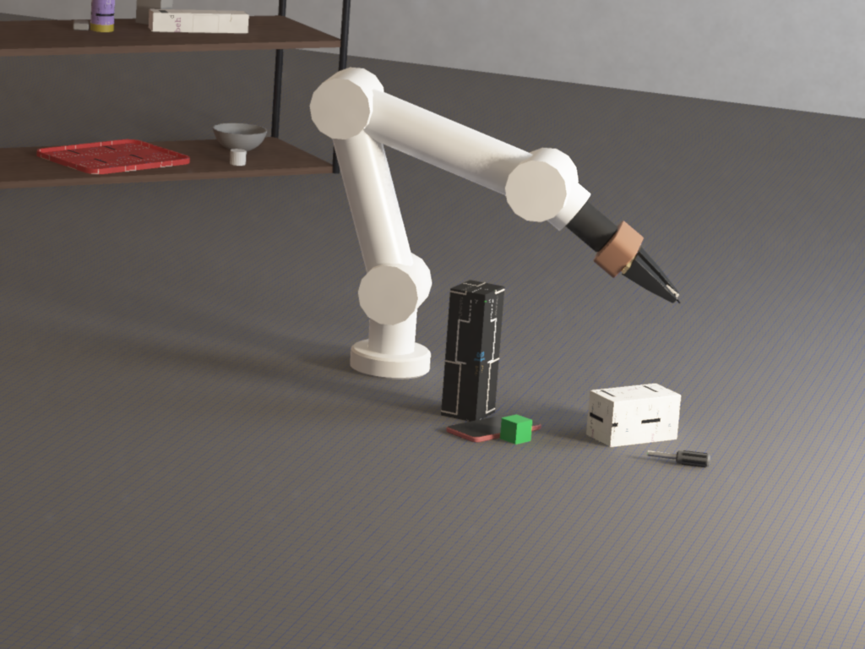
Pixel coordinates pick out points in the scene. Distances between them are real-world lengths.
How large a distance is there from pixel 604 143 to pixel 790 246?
3.133 ft

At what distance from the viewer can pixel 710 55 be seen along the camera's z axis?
25.642 feet

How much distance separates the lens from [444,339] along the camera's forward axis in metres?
5.506

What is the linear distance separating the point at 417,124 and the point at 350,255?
919 mm

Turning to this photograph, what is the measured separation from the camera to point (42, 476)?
462.2cm

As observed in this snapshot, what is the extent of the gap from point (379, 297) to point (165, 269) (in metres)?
0.743

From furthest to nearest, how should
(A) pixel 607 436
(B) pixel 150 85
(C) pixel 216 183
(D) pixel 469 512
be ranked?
(B) pixel 150 85 → (C) pixel 216 183 → (A) pixel 607 436 → (D) pixel 469 512

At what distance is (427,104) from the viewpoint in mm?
7528

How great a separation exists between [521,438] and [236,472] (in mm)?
494

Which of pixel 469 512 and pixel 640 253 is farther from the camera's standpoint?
pixel 640 253

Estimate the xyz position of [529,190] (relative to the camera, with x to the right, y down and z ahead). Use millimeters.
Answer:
(155, -214, 5104)

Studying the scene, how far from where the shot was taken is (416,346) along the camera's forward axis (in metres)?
5.318

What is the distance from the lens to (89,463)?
469.5 centimetres

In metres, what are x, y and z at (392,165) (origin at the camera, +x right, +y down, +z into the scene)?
(-0.086, -0.342, 6.845)

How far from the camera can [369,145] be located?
5186mm

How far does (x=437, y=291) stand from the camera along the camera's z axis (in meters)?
5.825

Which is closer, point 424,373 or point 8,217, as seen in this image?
point 424,373
